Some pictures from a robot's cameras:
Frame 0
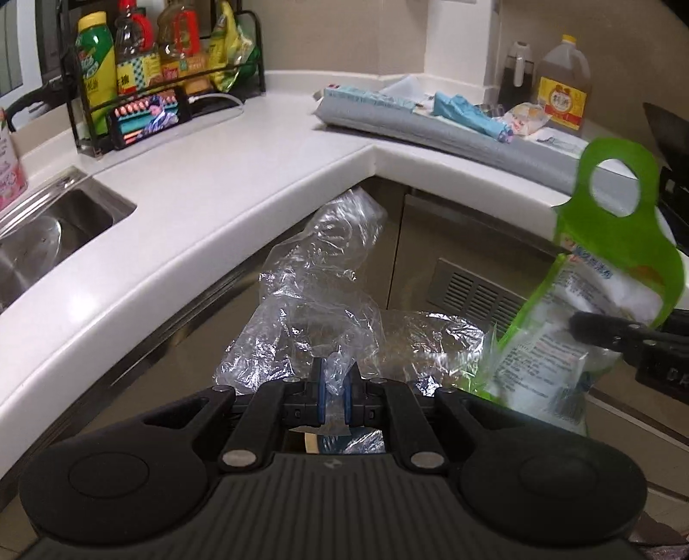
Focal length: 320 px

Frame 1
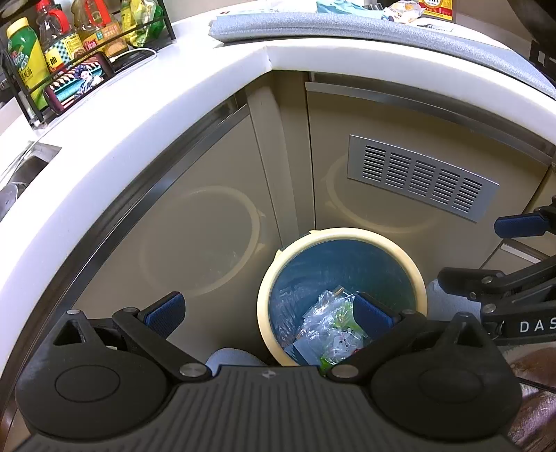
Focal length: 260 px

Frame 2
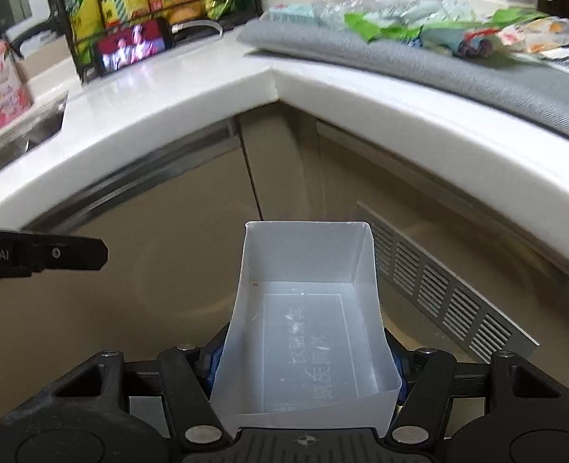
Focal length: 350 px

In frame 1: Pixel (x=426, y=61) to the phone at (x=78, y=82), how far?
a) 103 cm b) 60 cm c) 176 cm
b) 60 cm
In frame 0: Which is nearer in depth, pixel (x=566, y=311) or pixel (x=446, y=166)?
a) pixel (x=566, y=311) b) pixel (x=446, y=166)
a) pixel (x=566, y=311)
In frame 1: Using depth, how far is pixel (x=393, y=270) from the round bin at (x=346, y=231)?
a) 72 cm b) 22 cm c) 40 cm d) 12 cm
d) 12 cm
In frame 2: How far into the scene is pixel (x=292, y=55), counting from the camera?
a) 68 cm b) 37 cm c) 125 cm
b) 37 cm
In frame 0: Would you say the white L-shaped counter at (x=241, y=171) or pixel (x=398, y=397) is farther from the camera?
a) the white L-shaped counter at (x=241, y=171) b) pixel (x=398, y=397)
a) the white L-shaped counter at (x=241, y=171)
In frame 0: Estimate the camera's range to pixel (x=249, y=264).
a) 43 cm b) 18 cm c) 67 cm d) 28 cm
d) 28 cm
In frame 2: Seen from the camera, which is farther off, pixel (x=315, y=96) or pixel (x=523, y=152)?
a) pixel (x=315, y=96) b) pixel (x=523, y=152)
a) pixel (x=315, y=96)
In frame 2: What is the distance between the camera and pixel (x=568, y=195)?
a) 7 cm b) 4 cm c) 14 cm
c) 14 cm
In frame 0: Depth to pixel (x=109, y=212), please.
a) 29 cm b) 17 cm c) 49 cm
a) 29 cm
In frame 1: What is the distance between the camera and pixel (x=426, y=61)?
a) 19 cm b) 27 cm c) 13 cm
a) 19 cm
